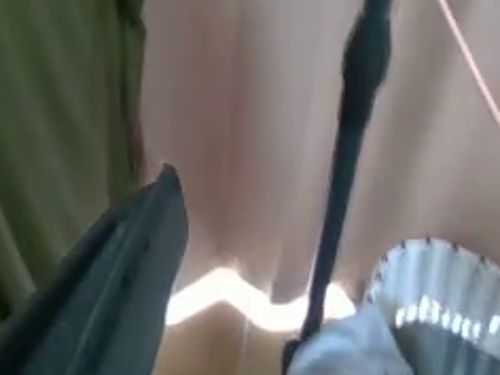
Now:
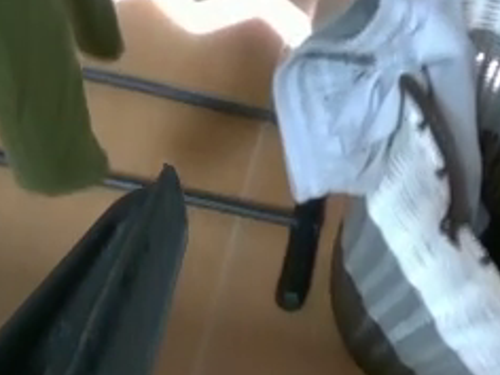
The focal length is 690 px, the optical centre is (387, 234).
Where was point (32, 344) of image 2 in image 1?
on the gripper
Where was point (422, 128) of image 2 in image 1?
out of view
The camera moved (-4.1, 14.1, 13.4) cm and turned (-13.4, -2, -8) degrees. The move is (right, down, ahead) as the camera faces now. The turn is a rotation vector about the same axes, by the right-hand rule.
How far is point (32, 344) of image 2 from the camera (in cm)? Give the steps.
In image 1: it moves with the camera, so can't triangulate
Estimated depth ≈ 13.1 cm
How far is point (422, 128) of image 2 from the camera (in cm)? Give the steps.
In image 1: out of view, so can't triangulate
Estimated depth ≈ 48.1 cm
